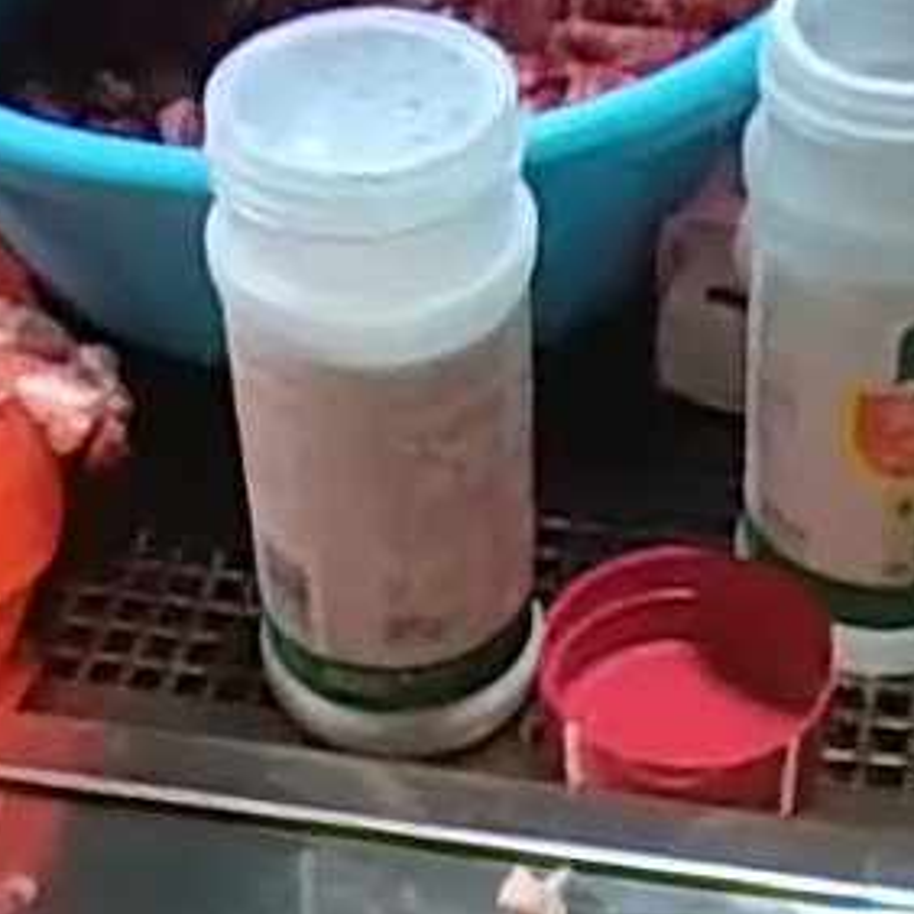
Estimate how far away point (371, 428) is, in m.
0.428
